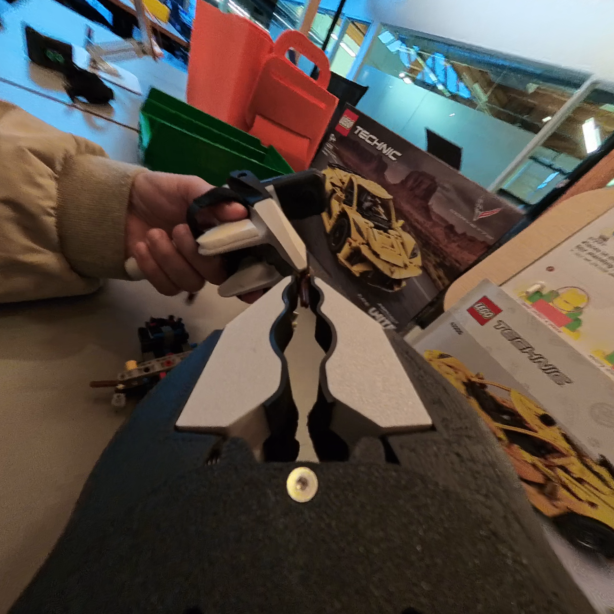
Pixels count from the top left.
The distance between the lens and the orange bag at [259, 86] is 0.583 meters.
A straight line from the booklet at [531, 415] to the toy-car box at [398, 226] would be 0.307 meters long.
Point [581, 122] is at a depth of 2.950 meters.
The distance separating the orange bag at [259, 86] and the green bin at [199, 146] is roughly 0.278 meters.
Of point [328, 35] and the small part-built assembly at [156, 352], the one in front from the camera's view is the small part-built assembly at [156, 352].
